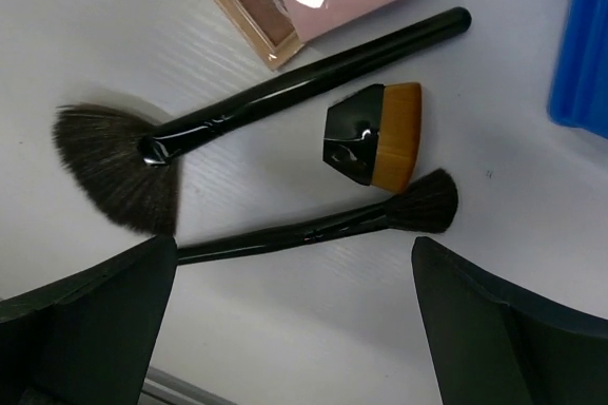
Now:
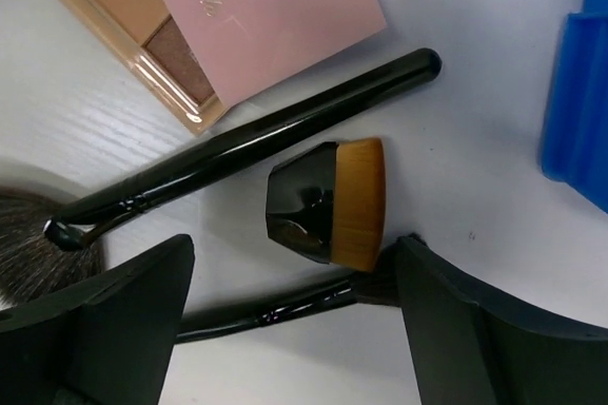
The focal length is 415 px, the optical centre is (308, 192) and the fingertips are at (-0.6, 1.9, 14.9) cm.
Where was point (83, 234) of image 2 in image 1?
[168, 151]
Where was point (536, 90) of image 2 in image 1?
[548, 48]
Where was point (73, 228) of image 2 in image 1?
[159, 146]
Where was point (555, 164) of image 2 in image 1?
[562, 110]
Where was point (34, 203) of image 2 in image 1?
[131, 120]
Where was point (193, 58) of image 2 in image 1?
[275, 6]
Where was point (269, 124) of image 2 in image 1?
[330, 63]
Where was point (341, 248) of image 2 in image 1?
[381, 170]
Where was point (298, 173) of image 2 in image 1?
[352, 108]
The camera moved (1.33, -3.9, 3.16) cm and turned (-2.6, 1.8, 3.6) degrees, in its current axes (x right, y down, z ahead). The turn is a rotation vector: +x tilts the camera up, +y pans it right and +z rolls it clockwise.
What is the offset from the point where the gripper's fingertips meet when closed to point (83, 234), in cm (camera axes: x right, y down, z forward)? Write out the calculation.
In image 1: (168, 151)
Lens distortion: small
Without the rotation = (168, 151) rotated by (2.6, -1.8, -3.6) degrees = (150, 141)
Parallax in y = 141 − 234 = -93 px
Pixels from centre = 141 − 192 = -51 px
Depth = (focal length × move down − pixels from centre × move ahead) ÷ parallax = (415 × (-3.9) − (-51) × 3.16) ÷ (-93) = (-1618.5 − (-161.16)) ÷ (-93) = -1457.34 ÷ (-93) = 15.7 cm
Right of the camera = (x − centre x) × depth ÷ focal length = (83 − 308) × 15.7 ÷ 415 = -8.5 cm
Down from the camera = (y − centre y) × depth ÷ focal length = (234 − 192) × 15.7 ÷ 415 = 1.6 cm
Offset = (right, down, depth) − fingertips = (-8.5, 1.6, 15.7) − (-0.6, 1.9, 14.9) = (-7.9, -0.3, 0.8) cm
Is that point where the fingertips would close? no
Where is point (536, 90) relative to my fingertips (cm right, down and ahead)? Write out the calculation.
In image 1: (548, 48)
Lens distortion: small
Without the rotation = (548, 48) rotated by (2.6, -1.8, -3.6) degrees = (525, 15)
Parallax in y = 15 − 90 = -75 px
Pixels from centre = 15 − 192 = -177 px
Depth = (focal length × move down − pixels from centre × move ahead) ÷ parallax = (415 × (-3.9) − (-177) × 3.16) ÷ (-75) = (-1618.5 − (-559.32)) ÷ (-75) = -1059.18 ÷ (-75) = 14.1 cm
Right of the camera = (x − centre x) × depth ÷ focal length = (536 − 308) × 14.1 ÷ 415 = 7.7 cm
Down from the camera = (y − centre y) × depth ÷ focal length = (90 − 192) × 14.1 ÷ 415 = -3.5 cm
Offset = (right, down, depth) − fingertips = (7.7, -3.5, 14.1) − (-0.6, 1.9, 14.9) = (8.3, -5.4, -0.8) cm
Is that point where the fingertips would close? no
